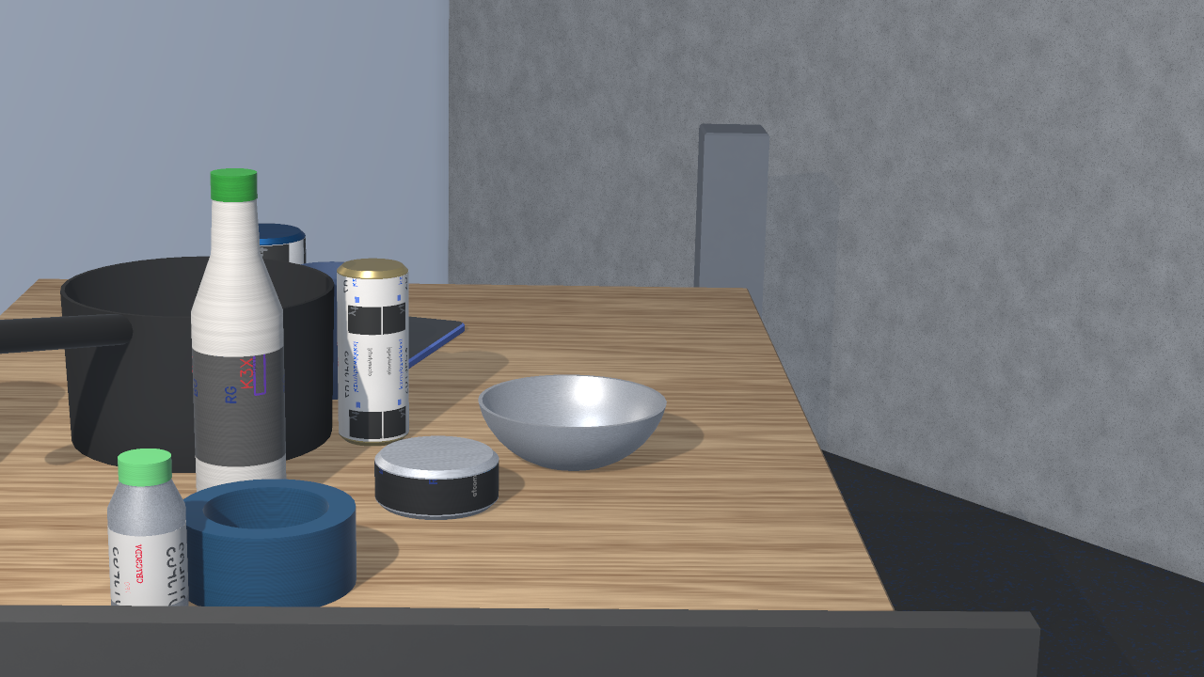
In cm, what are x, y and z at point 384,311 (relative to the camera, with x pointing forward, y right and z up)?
(146.5, -16.0, 2.0)

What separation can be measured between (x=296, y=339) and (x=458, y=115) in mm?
4046

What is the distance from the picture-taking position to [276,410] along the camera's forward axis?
1321 mm

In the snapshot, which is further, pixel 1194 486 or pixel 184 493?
pixel 1194 486

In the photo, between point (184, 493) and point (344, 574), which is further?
point (184, 493)

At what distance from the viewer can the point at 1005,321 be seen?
4062 millimetres

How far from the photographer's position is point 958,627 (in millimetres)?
908

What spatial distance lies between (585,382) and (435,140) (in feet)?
13.119

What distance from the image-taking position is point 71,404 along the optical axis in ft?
4.818

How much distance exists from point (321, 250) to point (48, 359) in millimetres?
3613

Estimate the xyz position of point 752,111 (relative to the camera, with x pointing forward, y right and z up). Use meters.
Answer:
(4.544, 0.344, 0.517)

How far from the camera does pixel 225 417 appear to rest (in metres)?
1.306

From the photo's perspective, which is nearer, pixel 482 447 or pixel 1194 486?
pixel 482 447

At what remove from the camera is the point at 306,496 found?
1.248 meters

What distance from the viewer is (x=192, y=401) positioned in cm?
140.9

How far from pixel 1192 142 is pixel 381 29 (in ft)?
7.753

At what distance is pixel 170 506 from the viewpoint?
3.735 ft
